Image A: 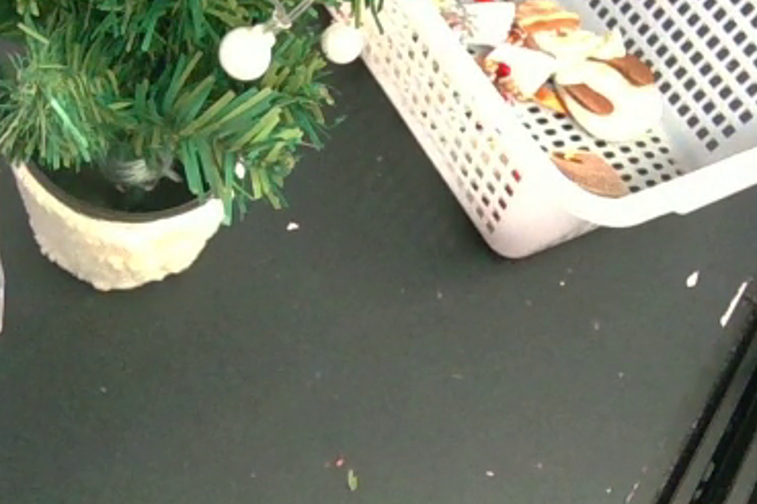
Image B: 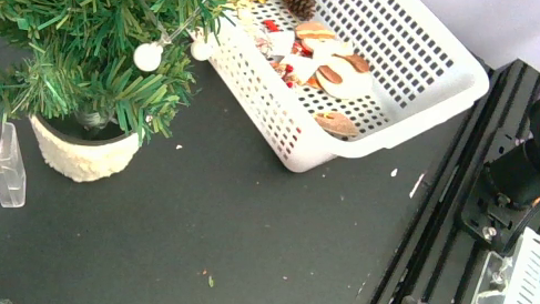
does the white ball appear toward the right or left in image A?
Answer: left
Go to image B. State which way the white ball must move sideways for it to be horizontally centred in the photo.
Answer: right
